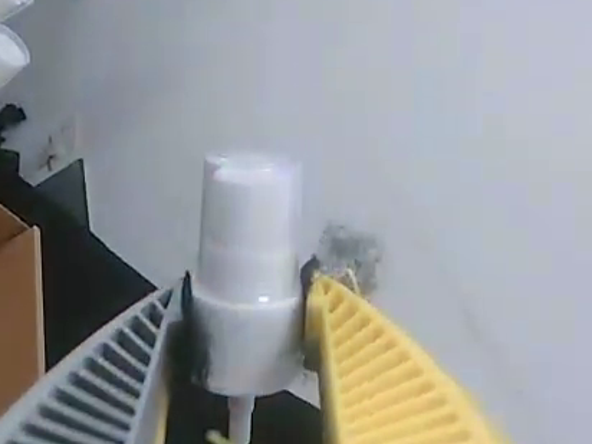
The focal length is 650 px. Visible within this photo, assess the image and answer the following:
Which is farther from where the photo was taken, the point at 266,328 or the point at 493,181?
the point at 493,181

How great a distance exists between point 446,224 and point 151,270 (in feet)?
1.678

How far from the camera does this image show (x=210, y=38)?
3.878 ft

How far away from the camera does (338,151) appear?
967 millimetres

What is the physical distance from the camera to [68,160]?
50.85 inches

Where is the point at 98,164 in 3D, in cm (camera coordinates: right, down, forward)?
(-38.6, -11.2, 126.5)

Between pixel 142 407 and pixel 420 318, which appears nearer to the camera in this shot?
pixel 142 407

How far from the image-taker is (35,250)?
34.9 cm

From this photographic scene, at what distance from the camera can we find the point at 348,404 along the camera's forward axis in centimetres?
9.9

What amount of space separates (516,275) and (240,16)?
671 mm

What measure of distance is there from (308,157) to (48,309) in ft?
1.974

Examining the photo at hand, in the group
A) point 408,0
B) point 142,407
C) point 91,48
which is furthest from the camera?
point 91,48

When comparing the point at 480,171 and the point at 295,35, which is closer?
the point at 480,171

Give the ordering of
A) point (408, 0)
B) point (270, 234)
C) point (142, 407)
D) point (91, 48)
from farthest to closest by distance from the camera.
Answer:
point (91, 48) > point (408, 0) > point (270, 234) > point (142, 407)

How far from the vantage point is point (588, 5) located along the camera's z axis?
32.50 inches

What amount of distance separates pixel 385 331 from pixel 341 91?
905mm

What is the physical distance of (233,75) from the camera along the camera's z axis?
1.127m

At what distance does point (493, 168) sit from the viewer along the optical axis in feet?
2.725

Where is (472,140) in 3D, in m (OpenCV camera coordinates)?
(0.231, -0.108, 0.858)

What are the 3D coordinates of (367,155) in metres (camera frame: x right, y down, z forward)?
(0.102, -0.095, 0.938)

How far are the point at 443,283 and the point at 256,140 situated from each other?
1.330ft

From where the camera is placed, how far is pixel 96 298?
1.691 ft

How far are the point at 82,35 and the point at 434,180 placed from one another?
889mm
